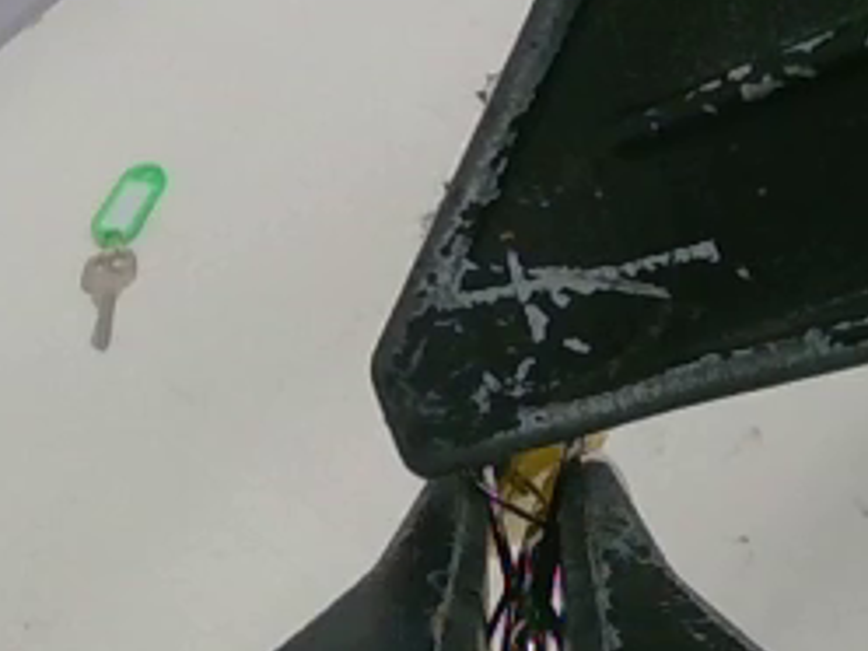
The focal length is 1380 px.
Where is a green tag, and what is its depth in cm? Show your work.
Pixel: (138, 187)
Edges: (102, 248), (151, 167)
Apparent size = √((151 − 102)² + (248 − 167)²) = 95 px
True size ≈ 4.5 cm
Depth = focal length × true size / apparent size = 1380 × 4.5 / 95 = 65.4 cm
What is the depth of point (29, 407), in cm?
57.3
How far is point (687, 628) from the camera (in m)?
0.096
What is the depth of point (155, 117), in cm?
66.3
